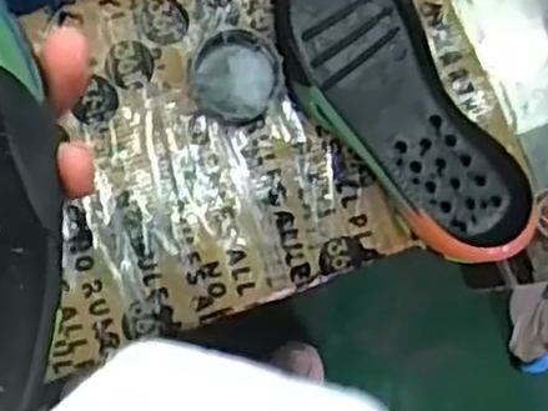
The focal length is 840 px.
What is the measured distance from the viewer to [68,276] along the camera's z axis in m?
0.56

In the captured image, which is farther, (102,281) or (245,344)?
(245,344)

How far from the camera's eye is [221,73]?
1.936 ft

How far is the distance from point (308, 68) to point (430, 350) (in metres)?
0.87

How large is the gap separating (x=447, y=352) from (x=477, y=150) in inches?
32.08

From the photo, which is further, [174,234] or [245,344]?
[245,344]

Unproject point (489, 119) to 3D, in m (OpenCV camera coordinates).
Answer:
(0.155, -0.062, 0.618)

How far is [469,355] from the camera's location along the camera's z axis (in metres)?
1.34

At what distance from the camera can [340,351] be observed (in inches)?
50.72

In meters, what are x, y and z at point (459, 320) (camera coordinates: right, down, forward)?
(0.293, 0.182, 1.345)

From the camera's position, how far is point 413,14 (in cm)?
59.5

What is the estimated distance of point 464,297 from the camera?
133.8cm

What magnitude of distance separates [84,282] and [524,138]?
33.1 cm

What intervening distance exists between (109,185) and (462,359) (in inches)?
35.68

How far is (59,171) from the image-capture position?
8.78 inches

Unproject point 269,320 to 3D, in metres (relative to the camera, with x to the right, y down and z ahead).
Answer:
(-0.008, 0.175, 1.284)

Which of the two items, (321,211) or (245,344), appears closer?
(321,211)

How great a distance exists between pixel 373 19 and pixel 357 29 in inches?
0.51

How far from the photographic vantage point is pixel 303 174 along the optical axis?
1.935 feet

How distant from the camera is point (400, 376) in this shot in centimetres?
135.1

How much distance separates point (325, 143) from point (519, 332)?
0.776ft
